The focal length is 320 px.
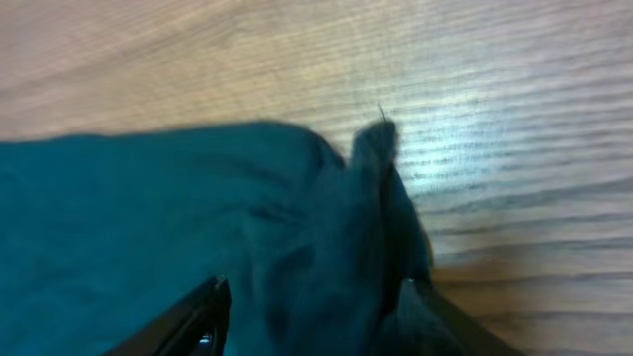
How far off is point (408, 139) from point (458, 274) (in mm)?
51

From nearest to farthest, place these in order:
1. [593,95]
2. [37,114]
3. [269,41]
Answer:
1. [593,95]
2. [269,41]
3. [37,114]

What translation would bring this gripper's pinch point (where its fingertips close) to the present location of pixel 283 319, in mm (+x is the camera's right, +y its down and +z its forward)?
(-12, 23, 35)

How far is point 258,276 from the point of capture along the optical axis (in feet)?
0.450

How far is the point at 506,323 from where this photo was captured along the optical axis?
10.3 centimetres

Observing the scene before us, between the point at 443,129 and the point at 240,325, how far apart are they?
0.377 feet

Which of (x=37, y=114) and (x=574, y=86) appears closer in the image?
(x=574, y=86)

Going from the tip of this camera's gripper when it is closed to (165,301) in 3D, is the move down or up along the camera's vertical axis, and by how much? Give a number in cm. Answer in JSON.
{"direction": "down", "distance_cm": 2.6}

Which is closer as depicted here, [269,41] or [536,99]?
[536,99]

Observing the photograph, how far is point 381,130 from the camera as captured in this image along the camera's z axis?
0.125 metres

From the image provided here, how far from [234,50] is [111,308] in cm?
14.9

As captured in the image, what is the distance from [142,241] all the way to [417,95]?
0.151m

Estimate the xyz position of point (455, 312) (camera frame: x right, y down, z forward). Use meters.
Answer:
(0.031, 0.029, 0.069)

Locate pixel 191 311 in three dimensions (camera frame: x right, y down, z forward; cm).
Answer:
(-2.7, 2.9, 6.9)

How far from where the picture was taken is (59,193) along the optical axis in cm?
19.4

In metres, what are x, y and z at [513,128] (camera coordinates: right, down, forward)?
(0.069, -0.017, 0.111)

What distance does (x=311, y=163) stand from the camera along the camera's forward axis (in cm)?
13.4

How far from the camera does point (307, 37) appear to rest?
146 mm

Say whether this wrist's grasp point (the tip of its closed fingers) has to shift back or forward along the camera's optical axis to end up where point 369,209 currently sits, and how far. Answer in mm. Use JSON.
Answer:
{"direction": "forward", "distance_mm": 26}

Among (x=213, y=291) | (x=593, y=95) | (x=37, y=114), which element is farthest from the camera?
(x=37, y=114)

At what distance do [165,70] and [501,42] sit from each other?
16.2 centimetres

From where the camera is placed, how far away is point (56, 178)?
7.75 inches

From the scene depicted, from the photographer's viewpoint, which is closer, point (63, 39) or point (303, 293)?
point (303, 293)

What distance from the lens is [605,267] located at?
9.6 cm

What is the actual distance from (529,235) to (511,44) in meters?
0.068

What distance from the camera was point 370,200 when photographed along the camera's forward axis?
0.397ft

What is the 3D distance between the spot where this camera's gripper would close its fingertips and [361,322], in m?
0.035
